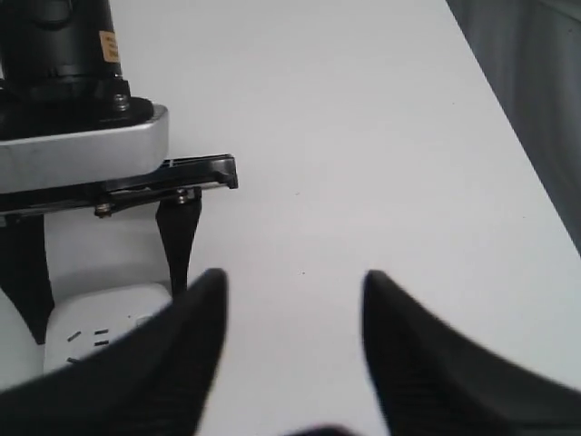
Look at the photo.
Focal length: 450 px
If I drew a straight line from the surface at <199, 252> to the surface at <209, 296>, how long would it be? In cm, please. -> 23.2 centimetres
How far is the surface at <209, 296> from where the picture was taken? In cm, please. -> 9.9 centimetres
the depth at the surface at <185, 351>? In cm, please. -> 7.9 centimetres
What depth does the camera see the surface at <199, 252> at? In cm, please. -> 32.6 centimetres
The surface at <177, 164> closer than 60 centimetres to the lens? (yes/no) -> yes
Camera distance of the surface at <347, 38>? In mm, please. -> 479 millimetres
